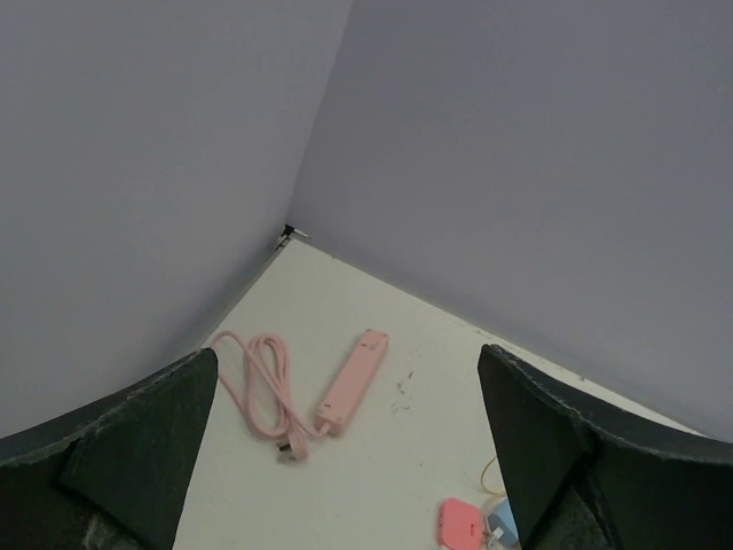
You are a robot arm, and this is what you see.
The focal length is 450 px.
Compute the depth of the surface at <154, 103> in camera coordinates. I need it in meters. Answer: Looks like 0.369 m.
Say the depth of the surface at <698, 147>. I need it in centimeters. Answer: 66.5 cm, roughly.
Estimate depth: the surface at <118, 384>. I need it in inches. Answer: 21.3 in.
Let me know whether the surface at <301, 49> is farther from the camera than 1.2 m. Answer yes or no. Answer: No
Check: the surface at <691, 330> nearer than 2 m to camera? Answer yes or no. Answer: Yes
